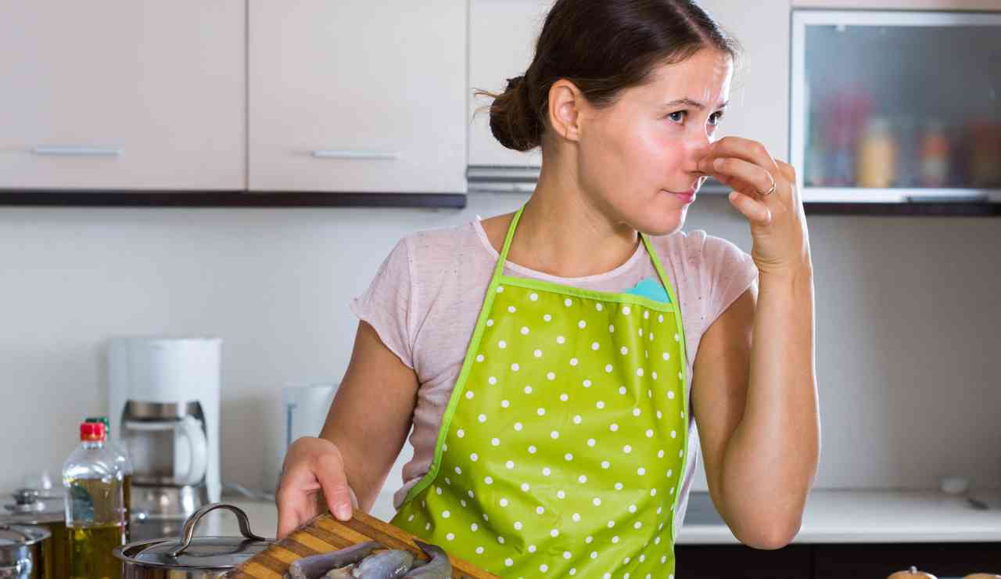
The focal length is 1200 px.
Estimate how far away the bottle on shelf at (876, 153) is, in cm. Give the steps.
Opposite edges: (877, 117), (875, 188)
Real size ≈ 16.2 cm
Size in pixels = √((877 − 875)² + (188 − 117)²) = 71 px
Distance = focal length × real size / size in pixels = 1200 × 16.2 / 71 = 273.8 cm
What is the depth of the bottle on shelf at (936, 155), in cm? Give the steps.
Opposite edges: (934, 122), (934, 188)
Real size ≈ 15.1 cm
Size in pixels = 188 − 122 = 66 px
Distance = focal length × real size / size in pixels = 1200 × 15.1 / 66 = 274.5 cm
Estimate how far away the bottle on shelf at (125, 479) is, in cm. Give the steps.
Opposite edges: (87, 416), (130, 538)
Real size ≈ 20.6 cm
Size in pixels = √((130 − 87)² + (538 − 416)²) = 129 px
Distance = focal length × real size / size in pixels = 1200 × 20.6 / 129 = 191.6 cm
